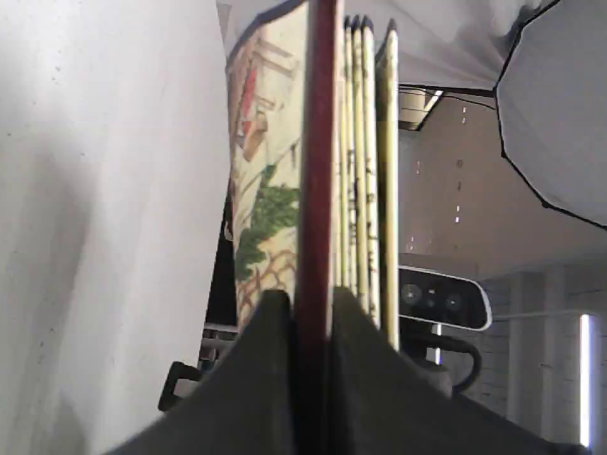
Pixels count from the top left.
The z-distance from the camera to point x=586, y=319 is 4626 millimeters.
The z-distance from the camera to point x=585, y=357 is 4592 millimeters.
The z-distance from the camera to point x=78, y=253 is 263 millimeters.
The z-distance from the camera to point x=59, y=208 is 233 millimeters.
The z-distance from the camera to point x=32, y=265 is 216 millimeters.
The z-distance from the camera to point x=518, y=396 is 5099 millimeters.
